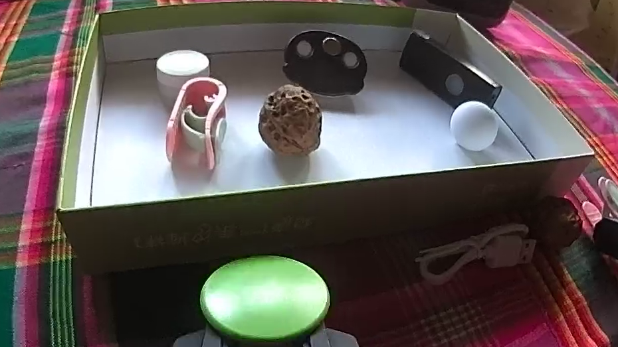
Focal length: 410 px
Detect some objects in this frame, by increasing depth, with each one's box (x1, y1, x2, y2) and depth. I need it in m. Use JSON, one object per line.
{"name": "brown walnut", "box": [528, 196, 583, 251], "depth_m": 0.149}
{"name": "brown walnut", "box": [258, 84, 322, 155], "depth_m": 0.166}
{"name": "pink plastic clip", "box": [165, 77, 227, 171], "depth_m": 0.177}
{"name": "white ball", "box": [450, 101, 499, 151], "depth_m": 0.190}
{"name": "white round container", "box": [156, 50, 210, 112], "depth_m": 0.192}
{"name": "black oval object", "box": [283, 30, 367, 96], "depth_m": 0.214}

